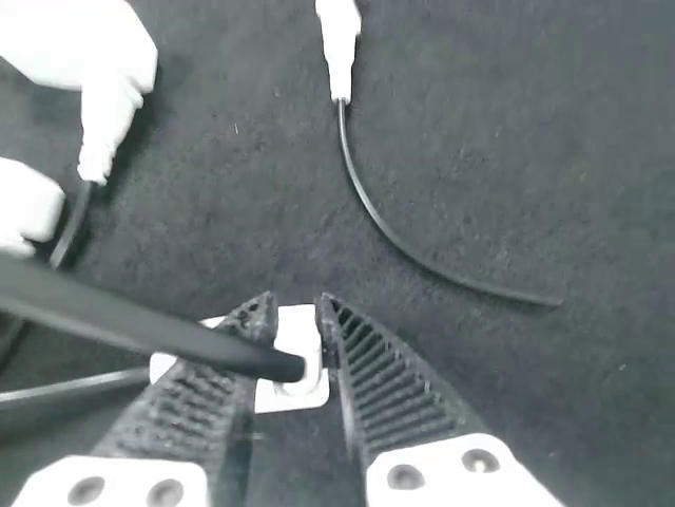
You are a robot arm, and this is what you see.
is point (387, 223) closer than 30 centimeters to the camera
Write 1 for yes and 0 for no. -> 1
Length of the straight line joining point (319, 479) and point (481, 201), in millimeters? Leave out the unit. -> 119
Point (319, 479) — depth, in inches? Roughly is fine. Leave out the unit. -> 6
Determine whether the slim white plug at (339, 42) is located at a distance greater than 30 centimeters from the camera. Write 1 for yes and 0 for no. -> 0
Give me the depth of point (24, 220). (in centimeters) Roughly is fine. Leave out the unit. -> 16
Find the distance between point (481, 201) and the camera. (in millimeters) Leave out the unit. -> 191
